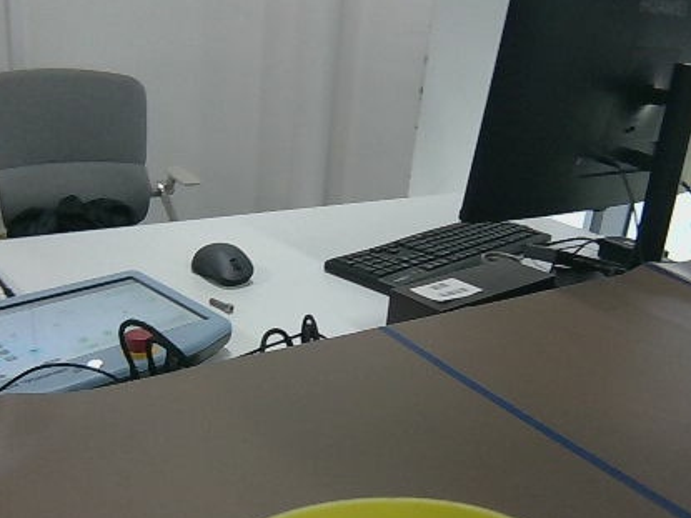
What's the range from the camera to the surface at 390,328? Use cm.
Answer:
69.7
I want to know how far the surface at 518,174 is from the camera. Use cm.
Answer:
93.1
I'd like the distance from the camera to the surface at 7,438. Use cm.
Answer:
48.1
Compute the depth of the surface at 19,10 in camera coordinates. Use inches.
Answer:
82.1
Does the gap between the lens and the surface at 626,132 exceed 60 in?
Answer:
no
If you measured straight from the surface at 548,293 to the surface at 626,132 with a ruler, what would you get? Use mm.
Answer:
330
